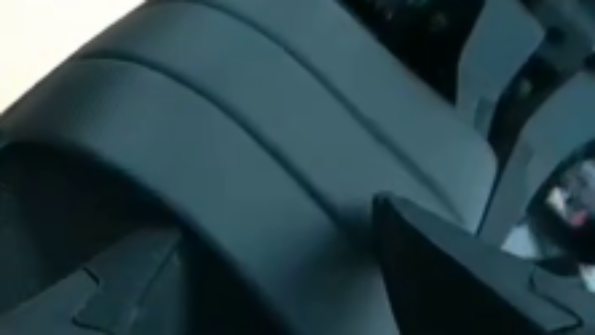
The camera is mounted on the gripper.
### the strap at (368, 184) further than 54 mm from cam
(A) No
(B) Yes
(B) Yes

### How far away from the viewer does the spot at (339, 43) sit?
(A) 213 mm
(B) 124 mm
(B) 124 mm

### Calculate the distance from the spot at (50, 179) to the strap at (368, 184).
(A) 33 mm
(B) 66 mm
(B) 66 mm

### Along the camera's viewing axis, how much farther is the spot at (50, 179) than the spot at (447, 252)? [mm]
28 mm

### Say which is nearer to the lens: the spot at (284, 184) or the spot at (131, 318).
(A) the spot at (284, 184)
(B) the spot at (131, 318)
(B) the spot at (131, 318)

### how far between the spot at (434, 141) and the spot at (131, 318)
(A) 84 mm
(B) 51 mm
(A) 84 mm

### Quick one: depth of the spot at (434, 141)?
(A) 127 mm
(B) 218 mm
(A) 127 mm

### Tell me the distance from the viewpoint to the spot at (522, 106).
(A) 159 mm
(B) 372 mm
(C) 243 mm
(A) 159 mm

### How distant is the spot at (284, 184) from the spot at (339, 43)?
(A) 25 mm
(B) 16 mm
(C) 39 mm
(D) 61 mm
(C) 39 mm

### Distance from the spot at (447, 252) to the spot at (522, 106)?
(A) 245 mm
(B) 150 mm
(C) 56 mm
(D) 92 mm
(D) 92 mm

